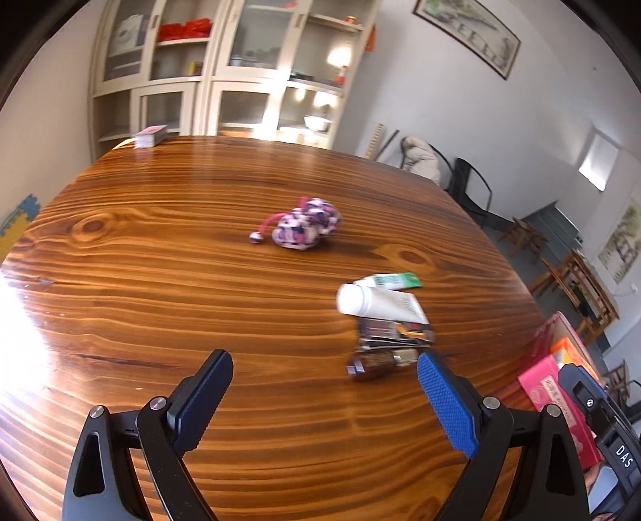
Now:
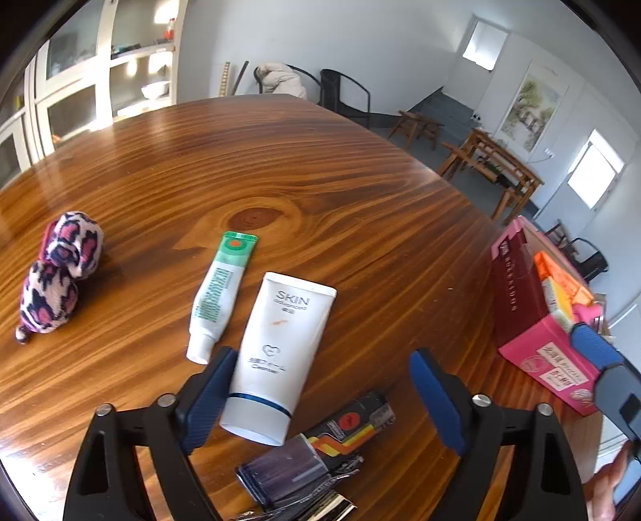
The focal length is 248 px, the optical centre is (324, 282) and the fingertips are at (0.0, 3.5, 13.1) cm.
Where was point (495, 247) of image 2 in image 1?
[538, 330]
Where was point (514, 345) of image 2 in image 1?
[527, 374]
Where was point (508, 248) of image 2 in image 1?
[545, 329]
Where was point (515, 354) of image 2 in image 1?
[527, 383]
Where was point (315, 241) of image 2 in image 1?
[438, 281]
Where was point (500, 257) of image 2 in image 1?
[538, 335]
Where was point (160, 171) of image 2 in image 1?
[352, 204]
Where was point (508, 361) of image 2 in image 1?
[522, 388]
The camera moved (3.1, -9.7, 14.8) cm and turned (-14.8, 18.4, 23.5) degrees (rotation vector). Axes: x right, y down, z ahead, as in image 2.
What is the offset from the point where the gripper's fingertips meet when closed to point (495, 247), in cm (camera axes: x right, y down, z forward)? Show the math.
Same point in image 1: (538, 330)
Lens distortion: too large to triangulate
Estimated depth ≈ 25.4 cm
Right of the camera ≈ 21.5 cm
Down from the camera ≈ -4.4 cm
From the fingertips = (right, down, depth) - fingertips = (21.5, -4.4, 25.4) - (0.0, 3.5, 13.1) = (21.5, -7.9, 12.3) cm
Would closing now pinch that exact spot? no
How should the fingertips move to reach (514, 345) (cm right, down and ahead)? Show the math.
Same point in image 1: (527, 374)
Lens distortion: too large to triangulate
Estimated depth ≈ 15.3 cm
Right of the camera ≈ 15.6 cm
Down from the camera ≈ 5.2 cm
From the fingertips = (right, down, depth) - fingertips = (15.6, 5.2, 15.3) - (0.0, 3.5, 13.1) = (15.6, 1.7, 2.2) cm
Would closing now pinch that exact spot? no
